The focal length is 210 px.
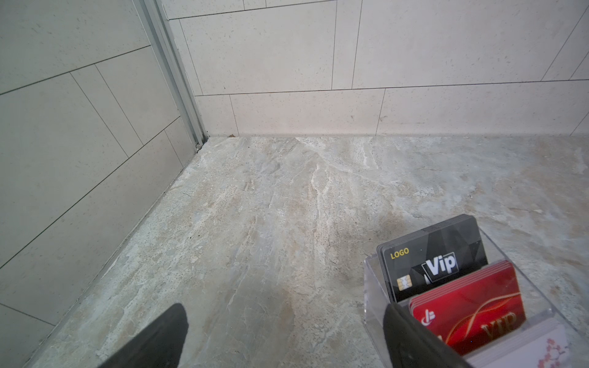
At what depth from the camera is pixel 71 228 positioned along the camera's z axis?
0.887 ft

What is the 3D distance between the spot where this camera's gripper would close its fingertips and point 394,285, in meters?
0.102

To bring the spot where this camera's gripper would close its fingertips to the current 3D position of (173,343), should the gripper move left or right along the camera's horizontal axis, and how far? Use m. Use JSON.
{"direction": "left", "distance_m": 0.043}

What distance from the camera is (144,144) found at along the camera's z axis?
37.4 cm

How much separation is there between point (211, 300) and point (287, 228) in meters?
0.115

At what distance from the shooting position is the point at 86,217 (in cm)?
28.7

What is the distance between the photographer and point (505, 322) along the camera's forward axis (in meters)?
0.143

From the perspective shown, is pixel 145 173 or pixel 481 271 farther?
pixel 145 173

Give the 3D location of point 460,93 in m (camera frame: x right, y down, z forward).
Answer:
(0.316, -0.172, 0.368)

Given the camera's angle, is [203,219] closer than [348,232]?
No

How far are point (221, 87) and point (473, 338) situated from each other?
1.626 feet

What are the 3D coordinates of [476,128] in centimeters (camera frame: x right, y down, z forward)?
(37.3, -12.3, 39.6)

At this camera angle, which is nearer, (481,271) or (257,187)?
(481,271)

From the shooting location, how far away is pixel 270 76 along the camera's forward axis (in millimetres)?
402

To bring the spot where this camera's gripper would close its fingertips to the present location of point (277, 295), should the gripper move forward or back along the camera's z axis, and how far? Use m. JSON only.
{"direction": "forward", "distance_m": 0.115}

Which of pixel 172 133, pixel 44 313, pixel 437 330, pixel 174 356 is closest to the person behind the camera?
pixel 174 356

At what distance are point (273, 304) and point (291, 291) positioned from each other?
0.021 m

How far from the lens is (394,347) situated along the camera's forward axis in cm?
8.2

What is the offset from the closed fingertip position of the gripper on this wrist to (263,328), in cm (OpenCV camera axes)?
(-1.8, 6.4, 9.6)

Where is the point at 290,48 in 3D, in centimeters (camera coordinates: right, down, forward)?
(1.2, -24.7, 36.8)

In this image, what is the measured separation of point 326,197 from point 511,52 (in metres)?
0.365

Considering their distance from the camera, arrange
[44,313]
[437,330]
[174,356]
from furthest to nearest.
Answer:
[44,313]
[437,330]
[174,356]

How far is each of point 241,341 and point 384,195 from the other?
0.798ft

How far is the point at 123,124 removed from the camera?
33.5 centimetres

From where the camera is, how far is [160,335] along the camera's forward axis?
0.074 meters

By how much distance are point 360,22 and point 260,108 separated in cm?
22.5

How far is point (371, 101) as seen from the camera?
40.0 cm
